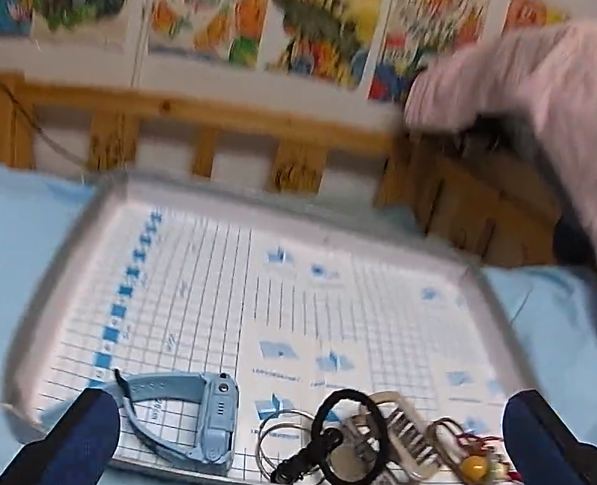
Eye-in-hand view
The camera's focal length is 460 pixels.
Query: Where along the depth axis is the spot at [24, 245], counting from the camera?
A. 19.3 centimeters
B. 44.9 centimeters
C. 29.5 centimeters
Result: C.
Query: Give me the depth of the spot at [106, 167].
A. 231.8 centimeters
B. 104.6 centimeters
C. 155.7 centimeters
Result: B.
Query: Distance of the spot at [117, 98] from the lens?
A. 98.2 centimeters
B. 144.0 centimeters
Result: A.
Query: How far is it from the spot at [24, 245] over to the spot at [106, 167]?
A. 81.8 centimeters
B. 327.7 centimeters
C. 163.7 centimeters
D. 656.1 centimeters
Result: A.
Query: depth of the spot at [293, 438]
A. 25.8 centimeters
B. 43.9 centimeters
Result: A.
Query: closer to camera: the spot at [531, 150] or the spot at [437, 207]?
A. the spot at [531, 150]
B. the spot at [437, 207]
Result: A.
